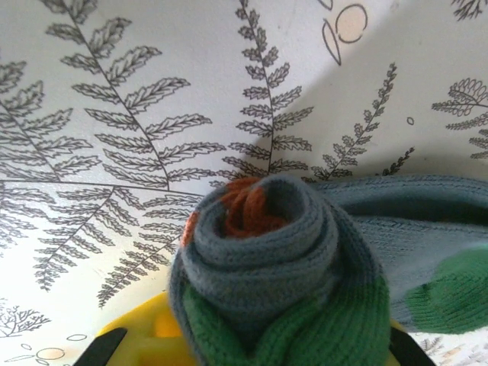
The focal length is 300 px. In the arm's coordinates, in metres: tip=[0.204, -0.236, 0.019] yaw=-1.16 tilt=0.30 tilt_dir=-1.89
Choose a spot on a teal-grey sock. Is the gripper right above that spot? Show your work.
Teal-grey sock: at (267, 252)
Spot straight below the gripper: (244, 264)
Error right in the image ~ 0.000 m
Error up in the image ~ 0.034 m
Image right, in the arm's axes = (cos(yaw), sin(yaw)) = (cos(-1.16), sin(-1.16)) = (0.399, -0.917)
Image up, in the arm's axes = (-sin(yaw), cos(yaw)) = (0.917, 0.399)
Move = error right * image right + error up * image up = 0.000 * (0.399, -0.917) + 0.034 * (0.917, 0.399) = (0.031, 0.014) m
New position = tip + move = (0.204, -0.236) + (0.031, 0.014) = (0.235, -0.222) m
Length of the move = sqrt(0.031**2 + 0.014**2) = 0.034 m
Lined up (within 0.02 m)? 0.034 >= 0.02, so no
